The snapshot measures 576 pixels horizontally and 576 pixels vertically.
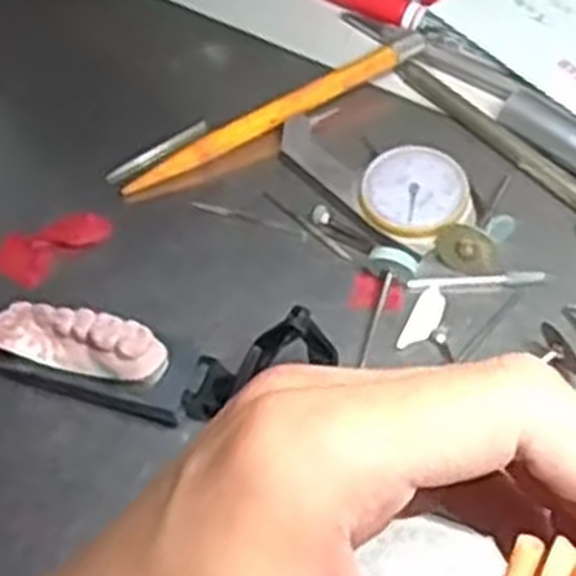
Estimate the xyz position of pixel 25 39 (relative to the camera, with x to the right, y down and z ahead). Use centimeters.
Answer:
(-10.6, -10.1, 43.3)

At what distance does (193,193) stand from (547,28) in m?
0.155

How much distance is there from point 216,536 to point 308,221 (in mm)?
212

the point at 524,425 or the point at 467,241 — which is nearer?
the point at 524,425

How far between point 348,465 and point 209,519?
25 millimetres

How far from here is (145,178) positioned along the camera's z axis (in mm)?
388

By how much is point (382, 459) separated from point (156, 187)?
0.775ft

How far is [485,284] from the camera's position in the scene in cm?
35.1

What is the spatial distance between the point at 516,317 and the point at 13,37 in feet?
0.775

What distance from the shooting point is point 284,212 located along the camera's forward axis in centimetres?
37.5

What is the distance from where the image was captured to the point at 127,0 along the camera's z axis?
44.4 cm

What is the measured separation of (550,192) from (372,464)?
22.7 centimetres

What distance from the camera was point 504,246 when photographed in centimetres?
35.8

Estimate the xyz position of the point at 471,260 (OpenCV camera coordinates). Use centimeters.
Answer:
(6.2, -0.9, 35.0)

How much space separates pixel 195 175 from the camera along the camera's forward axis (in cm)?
38.9

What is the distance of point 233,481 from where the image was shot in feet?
0.564

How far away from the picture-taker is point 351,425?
170 mm

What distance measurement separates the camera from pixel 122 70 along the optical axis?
1.403 feet

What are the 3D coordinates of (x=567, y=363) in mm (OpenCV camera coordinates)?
(89, 24, 329)
